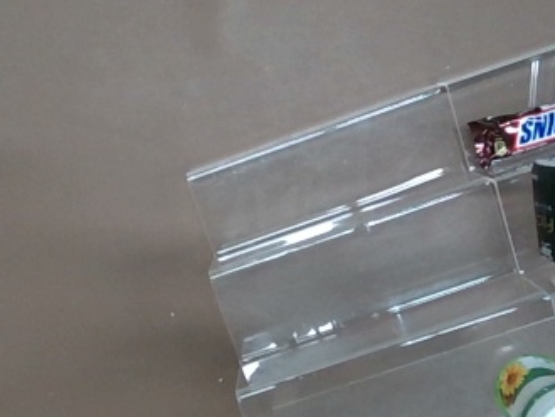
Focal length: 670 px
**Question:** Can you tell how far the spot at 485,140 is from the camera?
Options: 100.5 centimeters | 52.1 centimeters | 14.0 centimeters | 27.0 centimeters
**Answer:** 52.1 centimeters

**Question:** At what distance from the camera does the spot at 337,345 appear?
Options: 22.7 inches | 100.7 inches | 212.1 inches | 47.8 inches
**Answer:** 22.7 inches

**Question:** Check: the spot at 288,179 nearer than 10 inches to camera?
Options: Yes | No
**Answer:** No

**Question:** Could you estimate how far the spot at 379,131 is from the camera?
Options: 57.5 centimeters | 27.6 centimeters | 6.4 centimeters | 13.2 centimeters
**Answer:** 57.5 centimeters

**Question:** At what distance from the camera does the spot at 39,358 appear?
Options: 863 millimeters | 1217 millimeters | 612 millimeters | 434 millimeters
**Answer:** 612 millimeters

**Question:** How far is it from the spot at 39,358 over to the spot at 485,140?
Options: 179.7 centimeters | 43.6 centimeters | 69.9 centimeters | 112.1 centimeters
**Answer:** 43.6 centimeters

